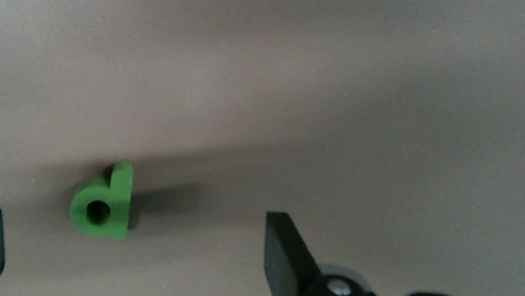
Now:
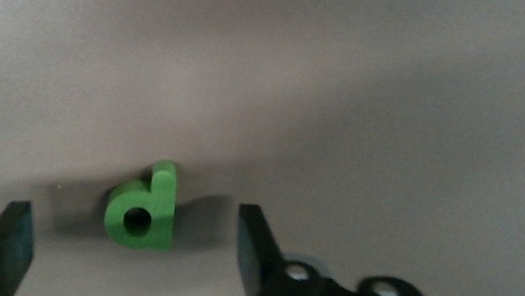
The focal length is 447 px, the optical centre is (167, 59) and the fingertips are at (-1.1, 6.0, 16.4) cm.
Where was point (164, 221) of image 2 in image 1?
[121, 213]
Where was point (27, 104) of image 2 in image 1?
[9, 107]
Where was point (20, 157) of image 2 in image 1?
[2, 151]
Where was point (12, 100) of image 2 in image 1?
out of view
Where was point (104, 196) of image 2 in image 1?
[74, 187]
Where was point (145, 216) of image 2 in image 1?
[105, 207]
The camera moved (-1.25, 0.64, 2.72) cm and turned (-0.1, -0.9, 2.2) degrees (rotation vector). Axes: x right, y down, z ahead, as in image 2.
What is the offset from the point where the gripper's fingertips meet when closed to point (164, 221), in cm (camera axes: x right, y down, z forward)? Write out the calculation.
Same point in image 1: (121, 213)
Lens distortion: small
With the camera's turn undone = (121, 213) rotated by (0.1, 0.9, -2.2) degrees = (134, 213)
Parallax in x = 134 - 164 = -30 px
Pixels from centre = 134 - 167 = -33 px
Depth = (focal length * move right - pixels from centre * move ahead) / parallax = (447 * (-1.25) - (-33) * 2.72) / (-30) = (-558.75 - (-89.76)) / (-30) = -468.99 / (-30) = 15.6 cm
Right of the camera = (x - centre x) * depth / focal length = (164 - 167) * 15.6 / 447 = -0.1 cm
Down from the camera = (y - centre y) * depth / focal length = (221 - 59) * 15.6 / 447 = 5.7 cm
Offset = (right, down, depth) - fingertips = (-0.1, 5.7, 15.6) - (-1.1, 6.0, 16.4) = (1.0, -0.3, -0.8) cm
Would closing now pinch that exact spot? yes
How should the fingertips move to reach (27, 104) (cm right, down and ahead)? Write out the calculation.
Same point in image 1: (9, 107)
Lens distortion: small
With the camera's turn undone = (9, 107) rotated by (0.1, 0.9, -2.2) degrees = (19, 112)
Parallax in x = 19 - 27 = -8 px, too small to triangulate
Estimated depth ≈ 15.7 cm
Right of the camera = (x - centre x) * depth / focal length = (27 - 167) * 15.7 / 447 = -4.9 cm
Down from the camera = (y - centre y) * depth / focal length = (104 - 59) * 15.7 / 447 = 1.6 cm
Offset = (right, down, depth) - fingertips = (-4.9, 1.6, 15.7) - (-1.1, 6.0, 16.4) = (-3.8, -4.4, -0.7) cm
Would closing now pinch that exact spot? no
